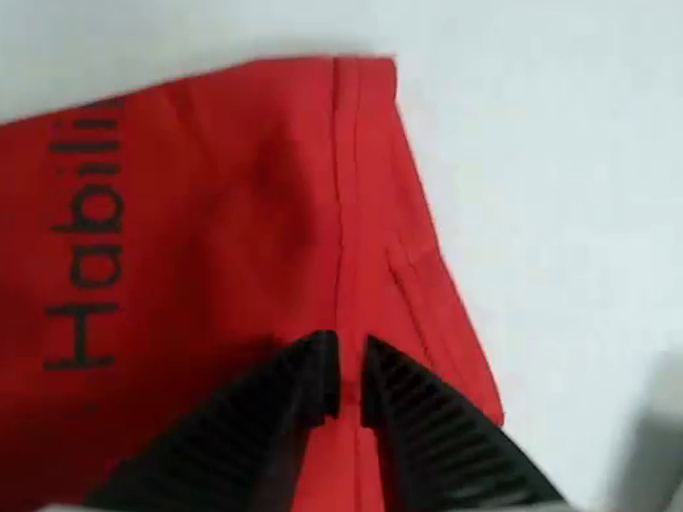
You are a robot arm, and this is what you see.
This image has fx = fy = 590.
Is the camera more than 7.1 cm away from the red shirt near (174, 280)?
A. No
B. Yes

B. Yes

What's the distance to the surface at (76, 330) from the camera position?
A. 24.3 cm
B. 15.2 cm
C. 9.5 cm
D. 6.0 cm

B. 15.2 cm

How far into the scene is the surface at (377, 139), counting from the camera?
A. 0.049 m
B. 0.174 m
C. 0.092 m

B. 0.174 m

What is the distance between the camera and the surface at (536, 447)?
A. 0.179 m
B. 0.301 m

A. 0.179 m

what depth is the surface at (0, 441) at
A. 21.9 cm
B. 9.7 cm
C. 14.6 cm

C. 14.6 cm

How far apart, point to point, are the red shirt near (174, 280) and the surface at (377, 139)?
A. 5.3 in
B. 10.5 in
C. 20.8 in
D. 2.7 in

D. 2.7 in

